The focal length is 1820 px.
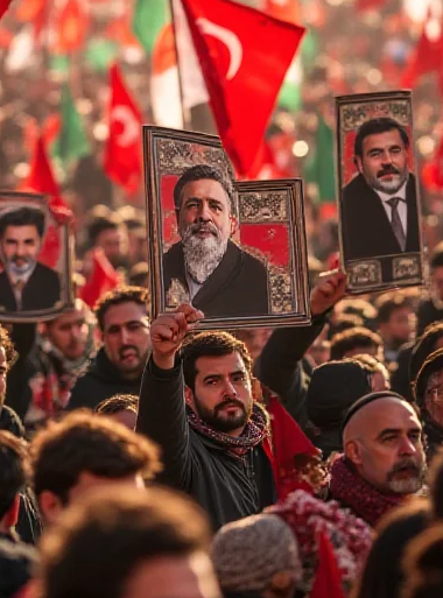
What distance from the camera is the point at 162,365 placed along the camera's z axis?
241 inches

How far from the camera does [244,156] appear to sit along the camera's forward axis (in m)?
8.76

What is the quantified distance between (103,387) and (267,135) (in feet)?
40.7

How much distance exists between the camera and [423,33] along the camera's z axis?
2042cm

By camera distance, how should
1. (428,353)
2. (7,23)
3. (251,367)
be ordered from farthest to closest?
(7,23) → (428,353) → (251,367)

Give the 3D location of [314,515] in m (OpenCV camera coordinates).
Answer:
(0.26, 0.61, 5.13)

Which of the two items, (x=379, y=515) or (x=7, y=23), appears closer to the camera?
(x=379, y=515)

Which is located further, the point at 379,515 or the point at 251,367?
the point at 251,367

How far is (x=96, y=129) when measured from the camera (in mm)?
27321

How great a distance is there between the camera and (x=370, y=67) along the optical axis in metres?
38.1

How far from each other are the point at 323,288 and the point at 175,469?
138cm

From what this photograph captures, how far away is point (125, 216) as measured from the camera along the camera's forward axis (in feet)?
53.3

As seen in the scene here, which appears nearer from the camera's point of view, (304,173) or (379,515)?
(379,515)

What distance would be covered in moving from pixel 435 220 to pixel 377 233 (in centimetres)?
973

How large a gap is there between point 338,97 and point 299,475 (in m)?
1.63

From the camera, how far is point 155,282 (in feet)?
21.7

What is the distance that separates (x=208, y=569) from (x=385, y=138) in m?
4.50

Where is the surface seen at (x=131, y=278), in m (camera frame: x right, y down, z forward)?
(-0.61, -0.14, 12.27)

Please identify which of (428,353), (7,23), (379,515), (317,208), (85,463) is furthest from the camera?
(7,23)

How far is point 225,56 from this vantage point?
30.2ft

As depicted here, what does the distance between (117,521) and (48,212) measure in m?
5.78

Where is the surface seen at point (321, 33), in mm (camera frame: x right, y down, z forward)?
(2348, -6261, 42899)

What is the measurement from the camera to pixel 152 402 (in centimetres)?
611
